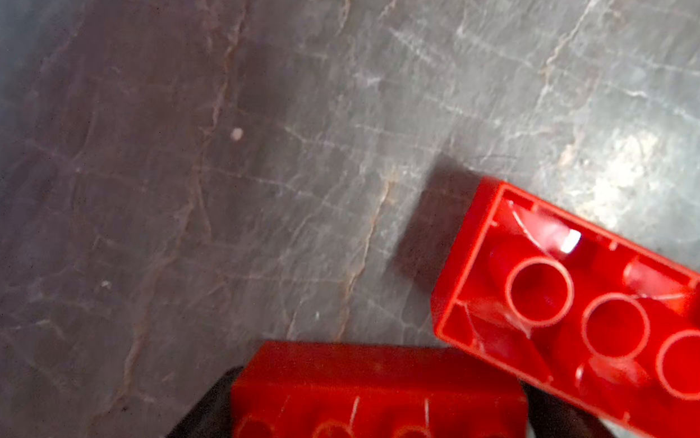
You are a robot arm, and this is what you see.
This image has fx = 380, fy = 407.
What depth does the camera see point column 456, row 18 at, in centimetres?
Point column 456, row 18 has a depth from the camera of 8.6 cm.
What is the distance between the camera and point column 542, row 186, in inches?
Point column 542, row 186 is at a depth of 3.5 in.
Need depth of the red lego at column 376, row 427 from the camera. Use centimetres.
In this image, the depth of the red lego at column 376, row 427 is roughly 8.5 cm.
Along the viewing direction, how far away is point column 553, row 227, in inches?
Along the camera's viewing axis, point column 553, row 227 is 3.3 in out.
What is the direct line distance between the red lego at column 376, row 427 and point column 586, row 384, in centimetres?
The red lego at column 376, row 427 and point column 586, row 384 are 4.4 cm apart.
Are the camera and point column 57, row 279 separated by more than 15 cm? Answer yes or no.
no
